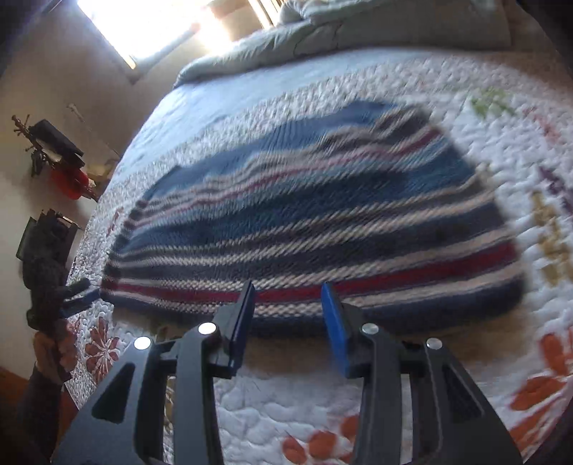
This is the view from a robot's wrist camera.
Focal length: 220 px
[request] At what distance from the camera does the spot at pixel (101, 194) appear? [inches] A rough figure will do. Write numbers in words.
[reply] sixty-five inches
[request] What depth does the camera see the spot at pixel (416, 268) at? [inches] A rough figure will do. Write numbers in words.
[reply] five inches
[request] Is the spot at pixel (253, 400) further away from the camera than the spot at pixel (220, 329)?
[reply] yes
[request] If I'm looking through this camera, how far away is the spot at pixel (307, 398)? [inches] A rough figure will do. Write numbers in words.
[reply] five inches
